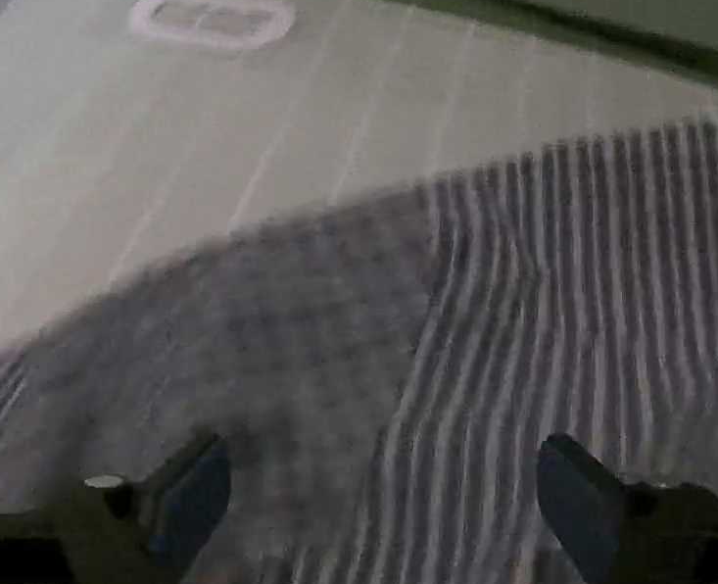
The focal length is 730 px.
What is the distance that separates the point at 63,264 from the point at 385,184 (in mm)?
148

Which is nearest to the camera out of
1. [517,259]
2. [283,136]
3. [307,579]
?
[307,579]

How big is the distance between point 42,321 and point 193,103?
0.14m

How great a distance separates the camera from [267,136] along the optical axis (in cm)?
34.4

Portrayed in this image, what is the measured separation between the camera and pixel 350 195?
325 mm

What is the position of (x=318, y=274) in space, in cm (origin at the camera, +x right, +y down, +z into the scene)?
(-1.5, -0.6, 26.8)

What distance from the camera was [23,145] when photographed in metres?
0.34

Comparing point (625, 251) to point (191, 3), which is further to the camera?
point (191, 3)

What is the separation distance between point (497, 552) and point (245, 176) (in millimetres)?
199

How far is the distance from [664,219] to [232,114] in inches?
8.25

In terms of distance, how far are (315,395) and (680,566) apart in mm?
177

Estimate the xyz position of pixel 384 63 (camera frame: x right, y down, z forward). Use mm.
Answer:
(13, -123, 382)

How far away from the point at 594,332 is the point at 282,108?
0.19 metres

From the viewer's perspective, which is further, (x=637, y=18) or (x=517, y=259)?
(x=637, y=18)

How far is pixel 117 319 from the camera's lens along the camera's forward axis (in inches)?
10.10

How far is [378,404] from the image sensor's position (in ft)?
0.80

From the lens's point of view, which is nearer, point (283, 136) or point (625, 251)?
point (625, 251)

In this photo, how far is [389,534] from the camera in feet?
0.71

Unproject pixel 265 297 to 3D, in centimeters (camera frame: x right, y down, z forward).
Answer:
(-3.3, 0.2, 25.9)

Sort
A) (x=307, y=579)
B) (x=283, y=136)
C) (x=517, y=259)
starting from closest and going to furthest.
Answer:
1. (x=307, y=579)
2. (x=517, y=259)
3. (x=283, y=136)

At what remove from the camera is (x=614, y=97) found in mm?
382

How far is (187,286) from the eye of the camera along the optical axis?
26.4 centimetres

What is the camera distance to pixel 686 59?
0.40m
